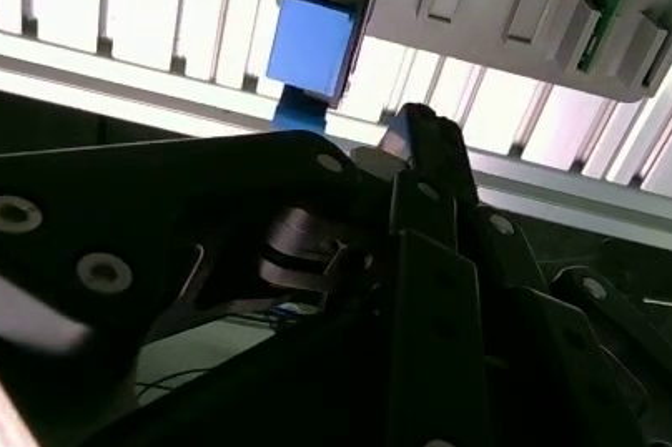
### How much jaw opening does the blue block at (306, 58) require? I need it in millimeters.
20mm

